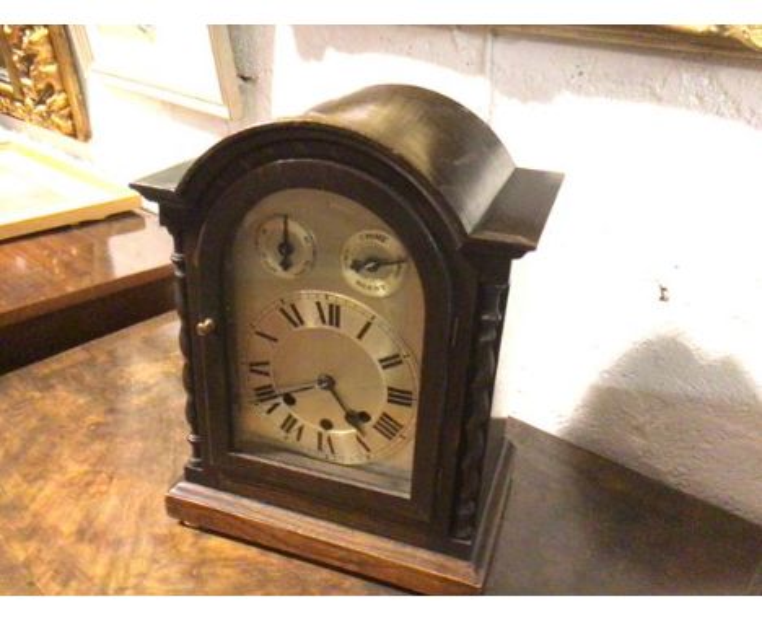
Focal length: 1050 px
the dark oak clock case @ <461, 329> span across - 0.249 meters
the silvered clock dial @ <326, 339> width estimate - 0.152 meters
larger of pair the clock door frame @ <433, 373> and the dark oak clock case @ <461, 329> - The dark oak clock case
